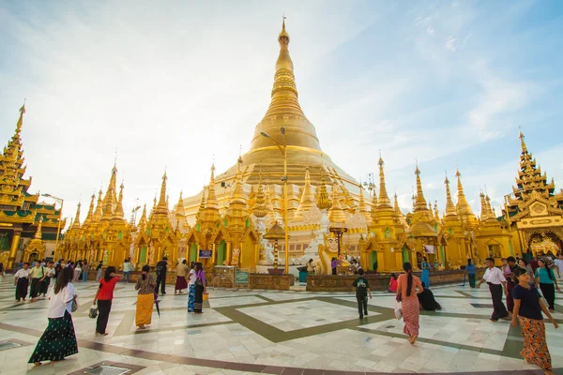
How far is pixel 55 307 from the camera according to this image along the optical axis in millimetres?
4801

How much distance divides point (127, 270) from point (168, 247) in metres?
3.35

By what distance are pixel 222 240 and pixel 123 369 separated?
14.8 metres

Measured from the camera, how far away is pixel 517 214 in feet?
111

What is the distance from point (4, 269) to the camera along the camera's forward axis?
28.2m

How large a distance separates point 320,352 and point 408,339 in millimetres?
1719

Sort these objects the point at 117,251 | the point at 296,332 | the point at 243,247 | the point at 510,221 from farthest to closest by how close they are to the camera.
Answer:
the point at 510,221, the point at 117,251, the point at 243,247, the point at 296,332

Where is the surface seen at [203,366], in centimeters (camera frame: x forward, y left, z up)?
(442, 111, -253)

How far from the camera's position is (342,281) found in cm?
1299

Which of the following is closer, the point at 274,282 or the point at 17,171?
the point at 274,282

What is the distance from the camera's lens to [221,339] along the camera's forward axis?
574cm

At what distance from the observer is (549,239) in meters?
32.2

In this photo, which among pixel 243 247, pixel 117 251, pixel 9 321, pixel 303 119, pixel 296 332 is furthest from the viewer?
pixel 303 119

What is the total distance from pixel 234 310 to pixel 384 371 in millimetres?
5331

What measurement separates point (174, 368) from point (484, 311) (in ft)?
26.3

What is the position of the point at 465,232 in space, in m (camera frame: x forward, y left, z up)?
(26.11, -15.40, -3.80)

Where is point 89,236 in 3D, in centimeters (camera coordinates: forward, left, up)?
(2953, 1813, -465)

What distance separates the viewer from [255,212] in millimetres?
24094

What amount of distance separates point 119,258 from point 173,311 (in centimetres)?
1830

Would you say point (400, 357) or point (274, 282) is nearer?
point (400, 357)

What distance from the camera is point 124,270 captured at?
18266 millimetres

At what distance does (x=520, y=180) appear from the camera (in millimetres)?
37000

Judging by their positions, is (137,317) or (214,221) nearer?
(137,317)
